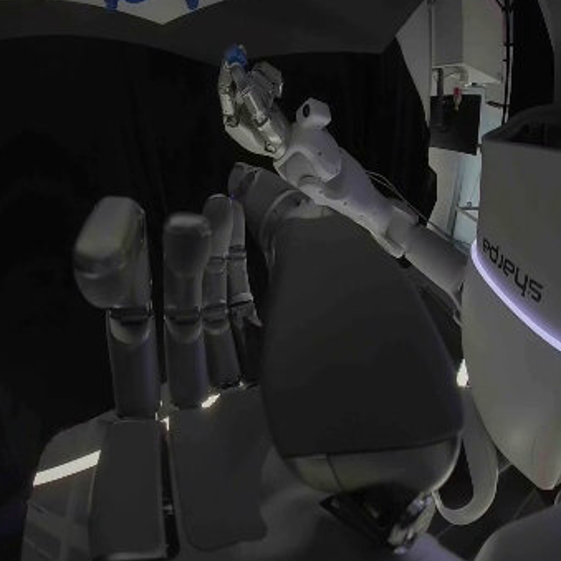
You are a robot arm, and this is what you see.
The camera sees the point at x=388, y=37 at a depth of 36 cm.
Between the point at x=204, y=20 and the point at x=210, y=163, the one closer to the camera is the point at x=204, y=20.
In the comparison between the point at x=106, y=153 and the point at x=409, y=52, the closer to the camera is the point at x=106, y=153.
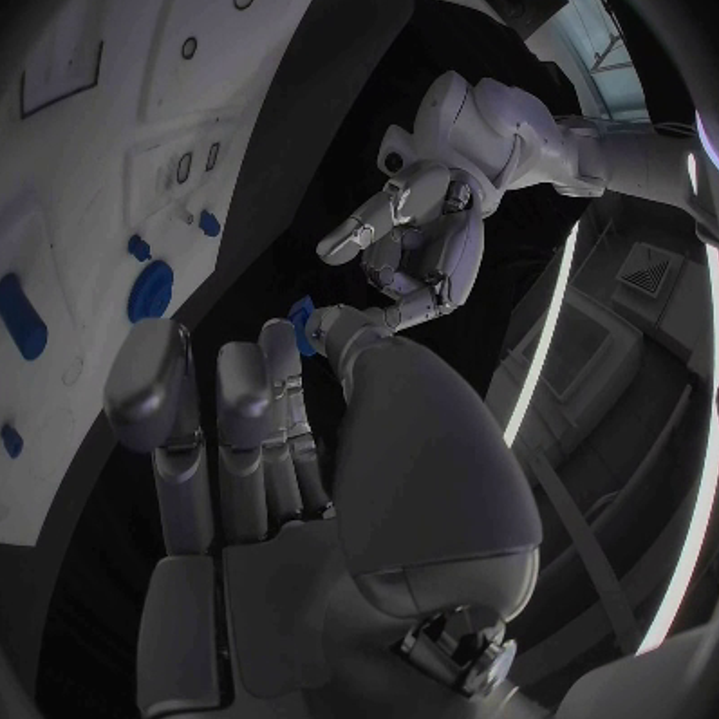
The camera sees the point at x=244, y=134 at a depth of 20 cm.
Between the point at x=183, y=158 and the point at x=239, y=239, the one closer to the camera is the point at x=183, y=158.
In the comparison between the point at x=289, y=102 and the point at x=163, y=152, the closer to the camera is the point at x=163, y=152.
